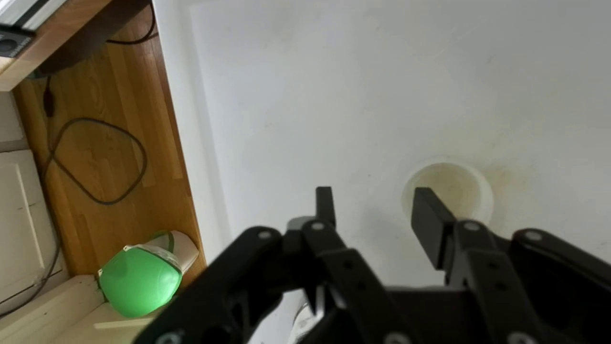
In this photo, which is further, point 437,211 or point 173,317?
point 437,211

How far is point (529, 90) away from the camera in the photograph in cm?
17.5

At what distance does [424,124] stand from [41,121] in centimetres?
165.6

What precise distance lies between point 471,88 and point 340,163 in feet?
0.256

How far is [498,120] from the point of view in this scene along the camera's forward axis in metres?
0.181

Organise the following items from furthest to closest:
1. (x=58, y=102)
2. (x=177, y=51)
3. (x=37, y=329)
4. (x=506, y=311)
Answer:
(x=58, y=102) → (x=37, y=329) → (x=177, y=51) → (x=506, y=311)

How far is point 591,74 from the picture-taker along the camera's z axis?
0.556 feet

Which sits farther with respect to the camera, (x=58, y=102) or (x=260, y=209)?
(x=58, y=102)

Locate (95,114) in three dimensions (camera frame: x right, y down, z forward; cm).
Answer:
(-81.0, -22.5, 133.6)

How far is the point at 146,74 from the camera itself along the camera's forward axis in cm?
126.4

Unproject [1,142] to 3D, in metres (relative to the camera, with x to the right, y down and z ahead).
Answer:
(-1.184, -0.119, 1.353)

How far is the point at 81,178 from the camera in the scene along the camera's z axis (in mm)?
1415

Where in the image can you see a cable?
(91, 193)

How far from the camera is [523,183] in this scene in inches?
7.26

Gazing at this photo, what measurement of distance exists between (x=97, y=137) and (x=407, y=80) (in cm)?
146.2

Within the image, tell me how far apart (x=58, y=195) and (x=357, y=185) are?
166.1 centimetres

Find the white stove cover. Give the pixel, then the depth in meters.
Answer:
[287,95], 0.196 meters

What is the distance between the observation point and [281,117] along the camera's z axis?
0.199 metres

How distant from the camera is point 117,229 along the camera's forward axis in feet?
4.681
